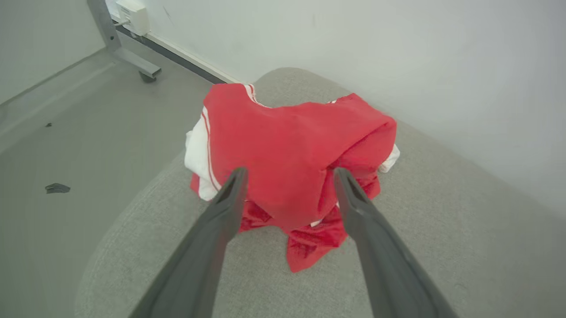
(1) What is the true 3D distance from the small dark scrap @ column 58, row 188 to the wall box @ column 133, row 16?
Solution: Approx. 22.7 in.
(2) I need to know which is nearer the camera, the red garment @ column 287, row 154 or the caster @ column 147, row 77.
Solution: The red garment.
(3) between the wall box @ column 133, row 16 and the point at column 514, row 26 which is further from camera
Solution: The wall box @ column 133, row 16.
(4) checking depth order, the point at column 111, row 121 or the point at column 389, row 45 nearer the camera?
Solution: The point at column 389, row 45.
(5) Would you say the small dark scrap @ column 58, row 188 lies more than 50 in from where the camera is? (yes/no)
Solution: No.
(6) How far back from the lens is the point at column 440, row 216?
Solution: Approx. 11.7 in.
